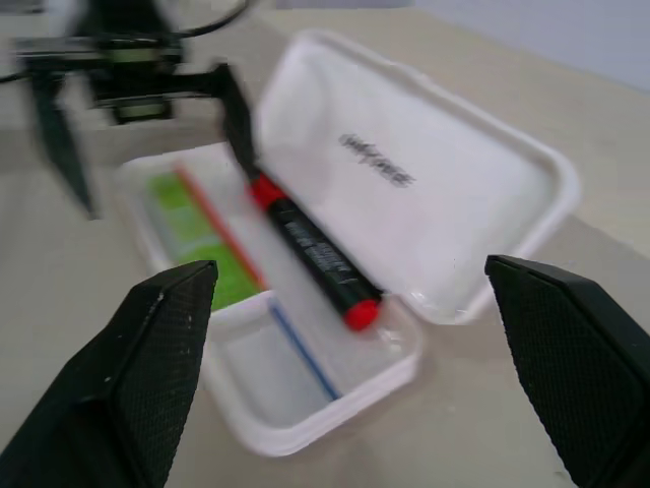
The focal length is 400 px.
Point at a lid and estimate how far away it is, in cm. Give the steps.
Position in the image: (423, 187)
Edge pixels: (354, 259), (450, 94)
Size in pixels = sqrt((450 - 354)^2 + (259 - 94)^2) = 191 px
True size ≈ 9.5 cm
Distance from the camera = focal length * true size / size in pixels = 400 * 9.5 / 191 = 19.9 cm
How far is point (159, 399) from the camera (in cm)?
6.7
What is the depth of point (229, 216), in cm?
24.4
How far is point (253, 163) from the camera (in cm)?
24.2
